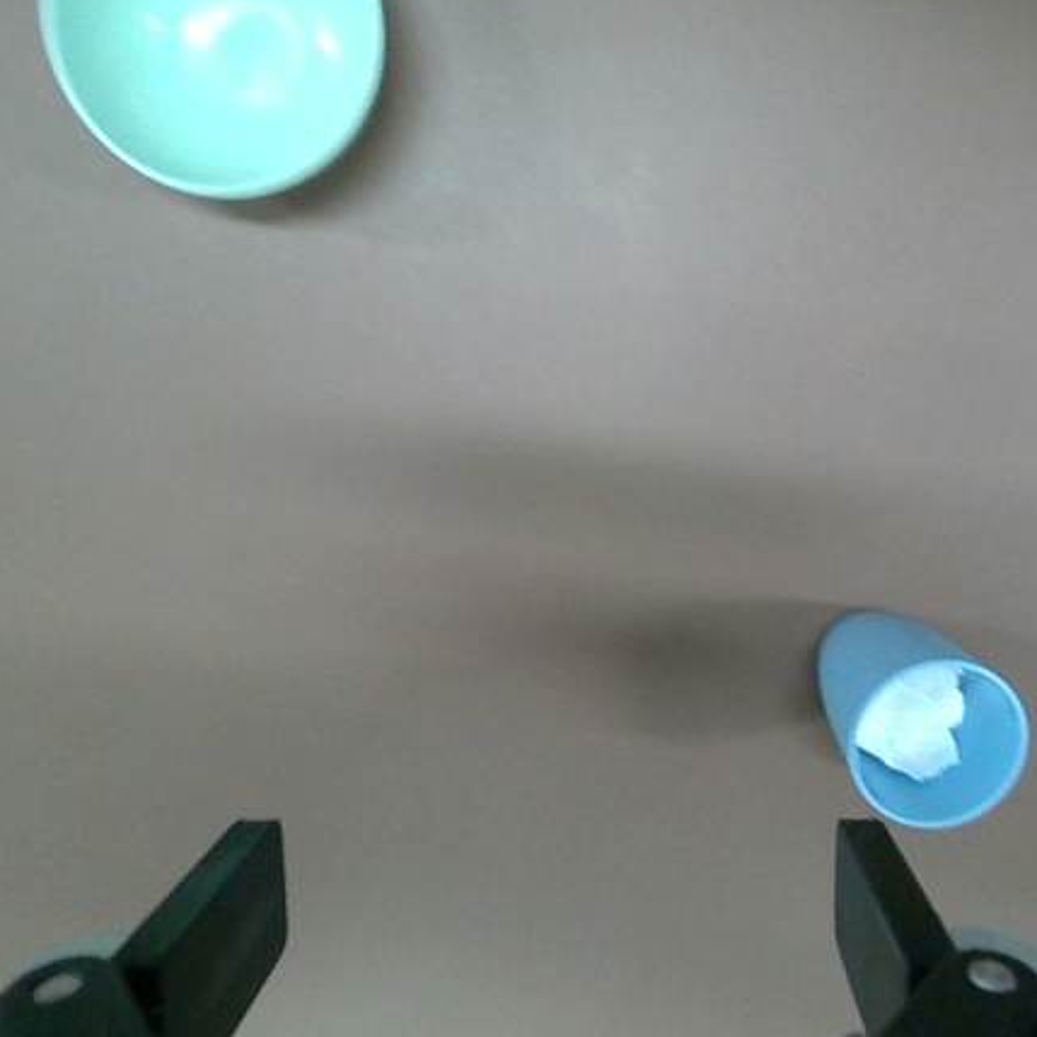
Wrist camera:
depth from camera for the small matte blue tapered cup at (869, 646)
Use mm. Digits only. 449
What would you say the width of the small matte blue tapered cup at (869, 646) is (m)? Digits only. 0.104
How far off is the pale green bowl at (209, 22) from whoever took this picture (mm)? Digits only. 415
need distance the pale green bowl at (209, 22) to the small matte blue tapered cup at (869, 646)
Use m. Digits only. 0.416
